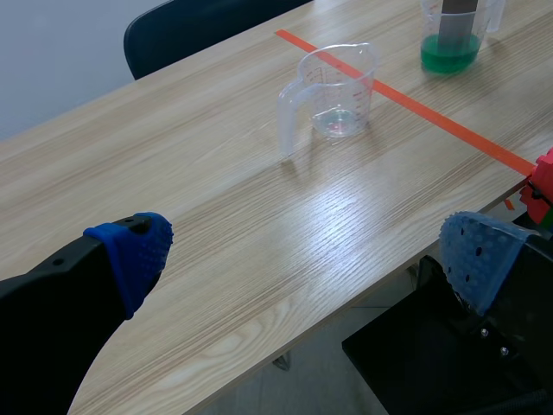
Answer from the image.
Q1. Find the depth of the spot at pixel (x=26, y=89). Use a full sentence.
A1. The range from the camera to the spot at pixel (x=26, y=89) is 29.2 in.

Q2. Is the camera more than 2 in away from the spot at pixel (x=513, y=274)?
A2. Yes

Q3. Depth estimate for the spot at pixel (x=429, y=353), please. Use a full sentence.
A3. The estimated depth of the spot at pixel (x=429, y=353) from the camera is 18.6 in.

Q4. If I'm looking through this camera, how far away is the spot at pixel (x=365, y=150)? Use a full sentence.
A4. Along the camera's viewing axis, the spot at pixel (x=365, y=150) is 16.4 in out.

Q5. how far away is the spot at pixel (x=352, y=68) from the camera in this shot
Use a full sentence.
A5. By my estimate, the spot at pixel (x=352, y=68) is 16.8 in from the camera.

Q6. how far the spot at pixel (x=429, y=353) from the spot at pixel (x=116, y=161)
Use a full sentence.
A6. Between the spot at pixel (x=429, y=353) and the spot at pixel (x=116, y=161), the distance is 20.8 in.

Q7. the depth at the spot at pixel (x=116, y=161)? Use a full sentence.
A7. Along the camera's viewing axis, the spot at pixel (x=116, y=161) is 19.6 in out.

